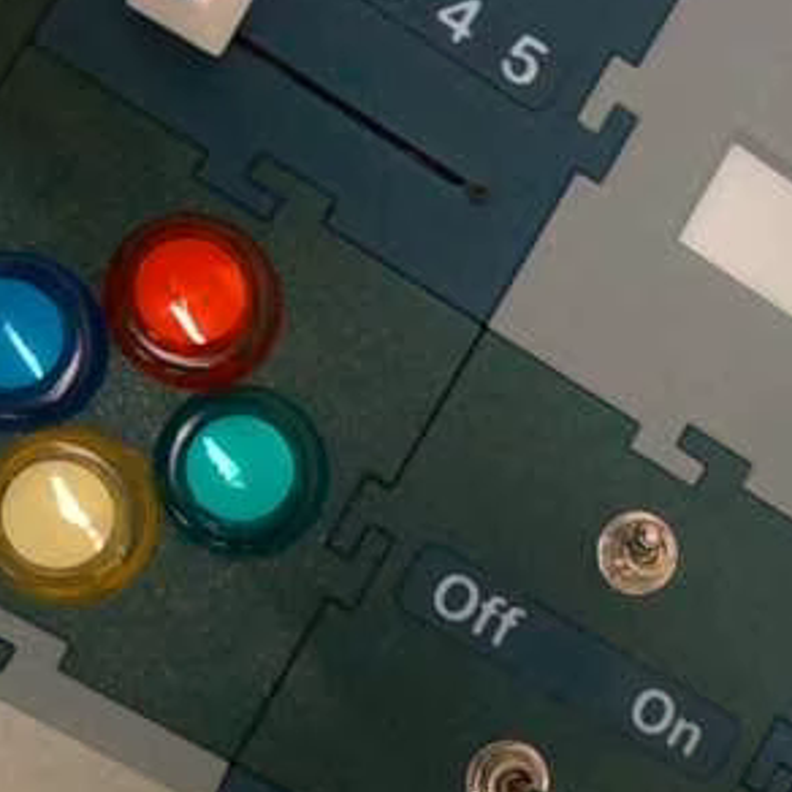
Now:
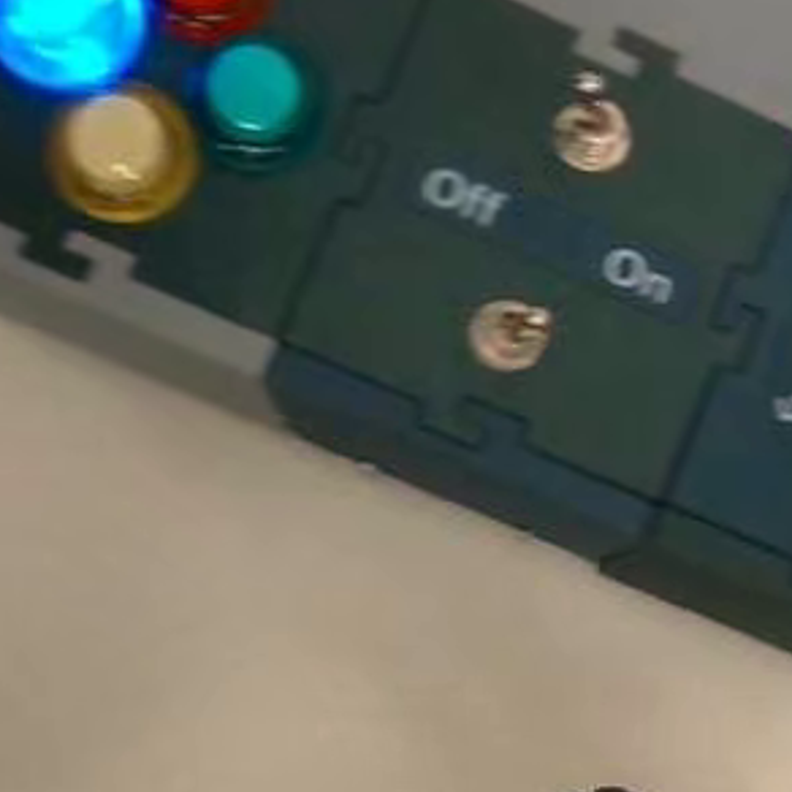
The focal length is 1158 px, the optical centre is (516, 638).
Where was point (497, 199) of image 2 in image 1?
[515, 615]
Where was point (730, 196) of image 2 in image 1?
[784, 637]
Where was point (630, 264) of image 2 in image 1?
[659, 707]
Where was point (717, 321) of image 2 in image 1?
[749, 781]
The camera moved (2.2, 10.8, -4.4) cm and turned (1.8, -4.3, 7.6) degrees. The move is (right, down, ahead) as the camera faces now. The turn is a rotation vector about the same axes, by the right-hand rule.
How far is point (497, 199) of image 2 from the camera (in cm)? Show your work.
In image 1: (515, 615)
Lens distortion: small
Without the rotation = (515, 615) rotated by (-1.8, 4.3, -7.6) degrees = (601, 646)
Parallax in y = 646 - 199 = 447 px
Pixels from centre = 646 - 638 = 8 px
Depth = (focal length × move down - pixels from centre × move ahead) / parallax = (1158 × 10.8 - 8 × (-4.4)) / 447 = (12506.4 - (-35.2)) / 447 = 12541.6 / 447 = 28.1 cm
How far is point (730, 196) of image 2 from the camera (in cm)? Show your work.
In image 1: (784, 637)
Lens distortion: small
Without the rotation = (784, 637) rotated by (-1.8, 4.3, -7.6) degrees = (877, 632)
Parallax in y = 632 - 196 = 436 px
Pixels from centre = 632 - 638 = -6 px
Depth = (focal length × move down - pixels from centre × move ahead) / parallax = (1158 × 10.8 - (-6) × (-4.4)) / 436 = (12506.4 - 26.4) / 436 = 12480 / 436 = 28.6 cm
